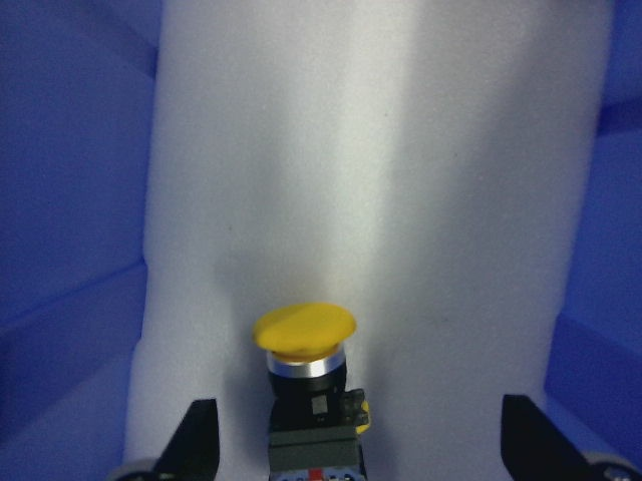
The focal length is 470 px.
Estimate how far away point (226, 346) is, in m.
0.197
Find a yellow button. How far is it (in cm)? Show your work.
Position in the image: (299, 331)
Endpoints: (254, 337), (356, 327)
Span in pixels = √((356 - 254)² + (337 - 327)²) = 102 px
Real span ≈ 3.9 cm
Distance from the camera = focal length × real span / span in pixels = 470 × 3.9 / 102 = 18.0 cm
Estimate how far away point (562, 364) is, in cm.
18.9
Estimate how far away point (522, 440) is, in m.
0.130
